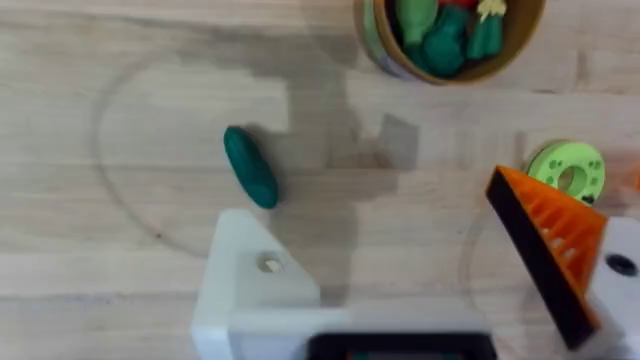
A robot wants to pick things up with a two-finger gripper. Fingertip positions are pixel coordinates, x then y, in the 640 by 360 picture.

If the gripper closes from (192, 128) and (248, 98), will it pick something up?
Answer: No

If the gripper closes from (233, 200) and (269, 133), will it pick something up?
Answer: Yes

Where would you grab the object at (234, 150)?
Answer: [[228, 179], [274, 155]]

